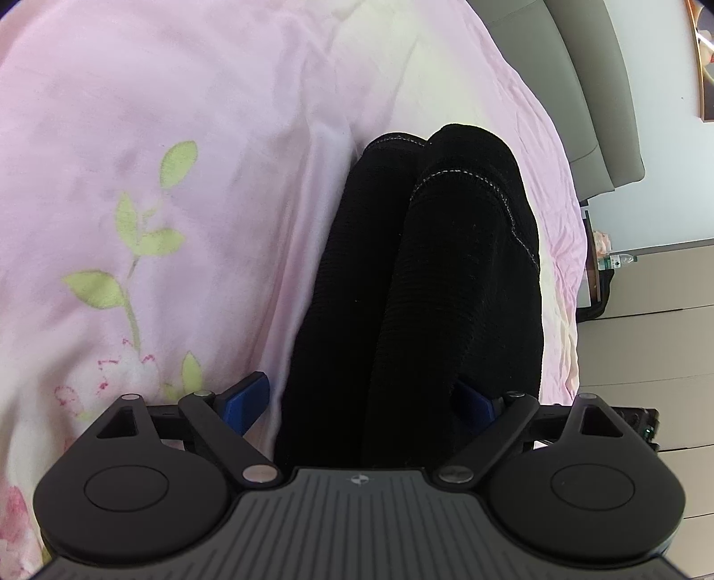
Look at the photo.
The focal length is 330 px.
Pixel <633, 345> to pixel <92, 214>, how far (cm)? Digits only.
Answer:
222
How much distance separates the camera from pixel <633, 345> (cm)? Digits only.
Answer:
146
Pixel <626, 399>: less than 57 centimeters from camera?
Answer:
no
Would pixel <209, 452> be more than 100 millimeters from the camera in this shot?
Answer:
no
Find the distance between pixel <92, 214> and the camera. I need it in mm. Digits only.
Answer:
89
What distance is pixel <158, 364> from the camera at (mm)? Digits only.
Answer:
105
